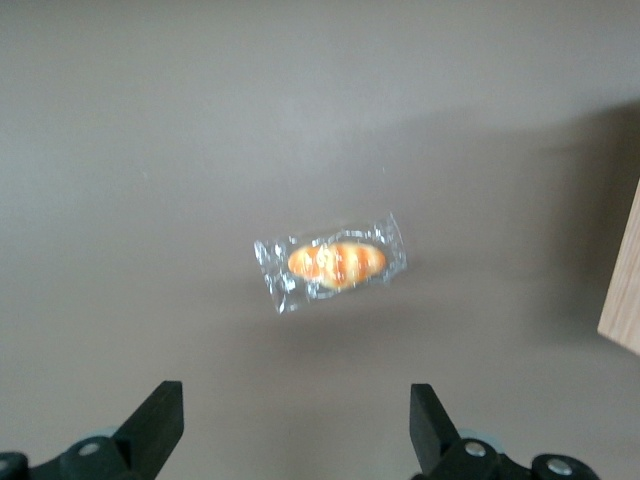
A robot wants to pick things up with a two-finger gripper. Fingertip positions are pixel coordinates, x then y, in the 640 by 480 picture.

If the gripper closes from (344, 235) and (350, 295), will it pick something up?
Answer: Yes

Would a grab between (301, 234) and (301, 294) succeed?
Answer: No

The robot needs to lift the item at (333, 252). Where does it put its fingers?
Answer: [[337, 235], [337, 296]]

